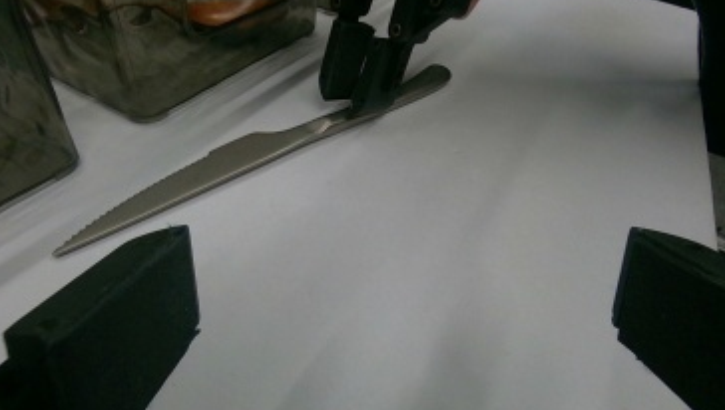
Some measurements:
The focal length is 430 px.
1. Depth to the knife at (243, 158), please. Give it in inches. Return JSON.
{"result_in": 7.9}
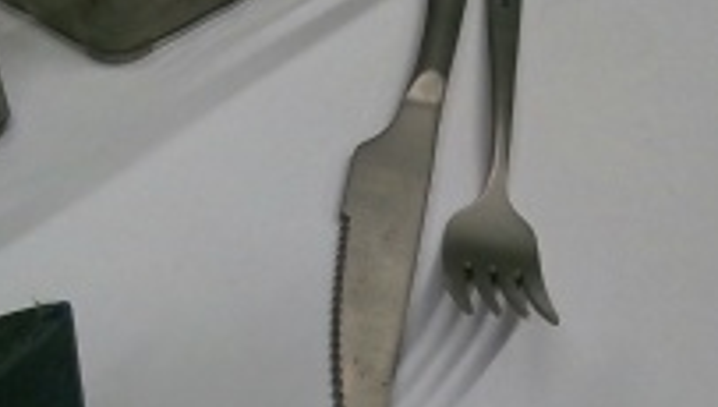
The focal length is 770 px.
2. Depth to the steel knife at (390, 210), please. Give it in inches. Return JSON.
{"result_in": 7.4}
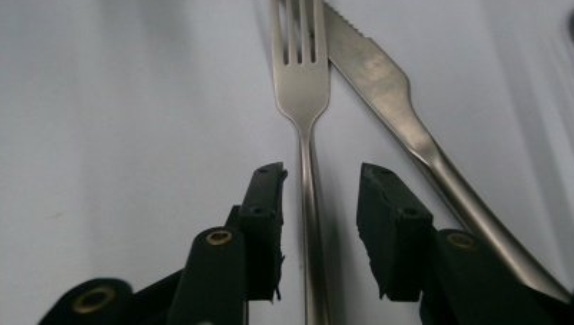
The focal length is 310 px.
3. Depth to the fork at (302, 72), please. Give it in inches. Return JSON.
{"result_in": 5.2}
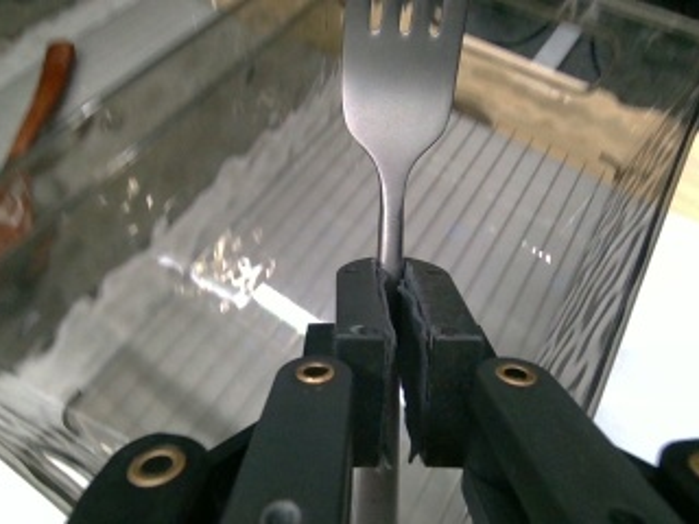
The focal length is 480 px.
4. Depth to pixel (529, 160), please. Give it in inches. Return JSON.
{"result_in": 10.0}
